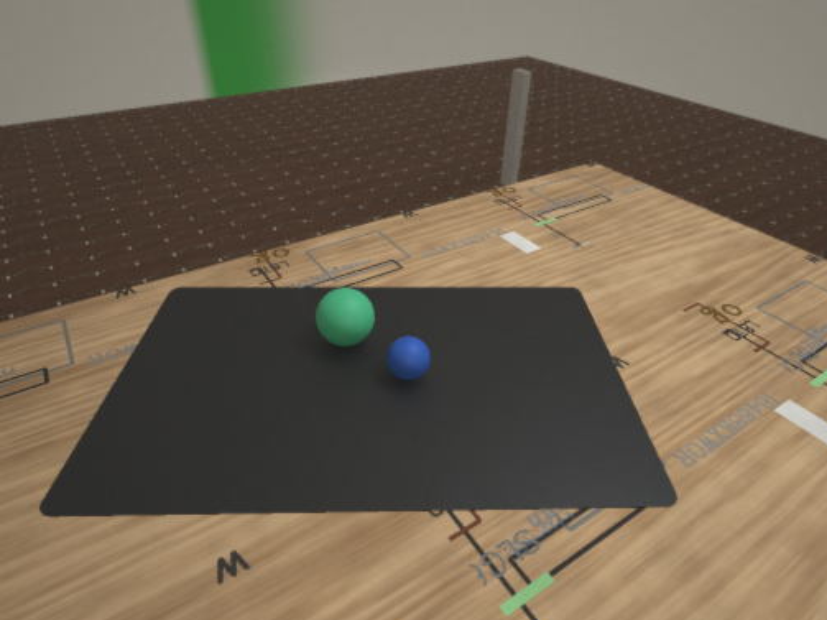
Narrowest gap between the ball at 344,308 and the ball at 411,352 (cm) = 3
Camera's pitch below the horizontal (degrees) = 36
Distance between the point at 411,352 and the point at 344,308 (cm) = 8
